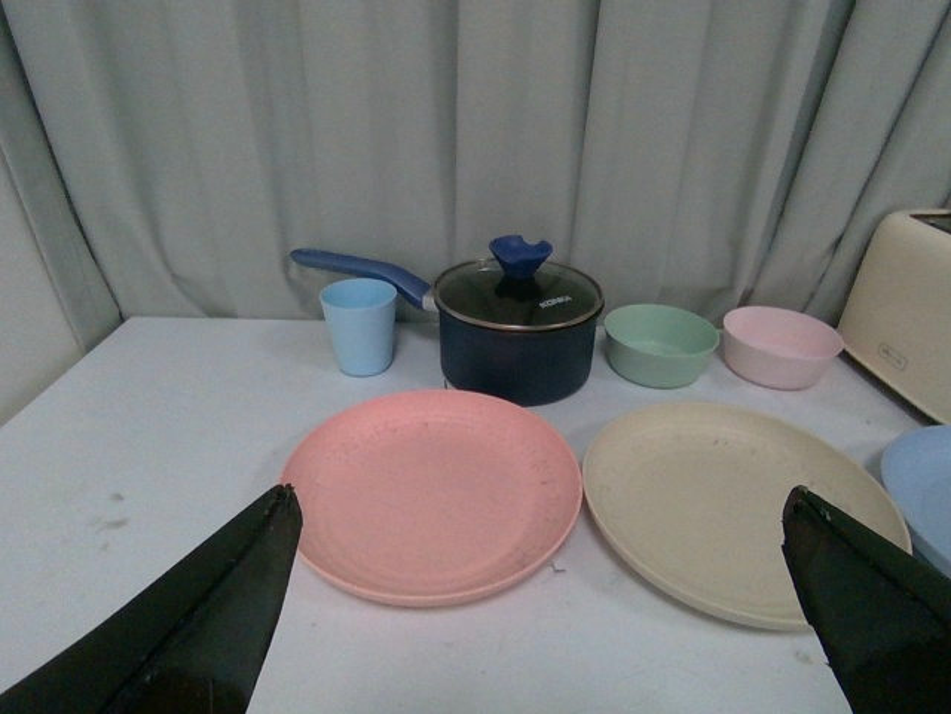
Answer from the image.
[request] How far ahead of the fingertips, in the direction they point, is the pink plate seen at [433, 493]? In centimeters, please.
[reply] roughly 27.3 cm
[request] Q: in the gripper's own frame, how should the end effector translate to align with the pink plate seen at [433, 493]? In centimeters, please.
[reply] 4.2 cm left, then 24.7 cm down
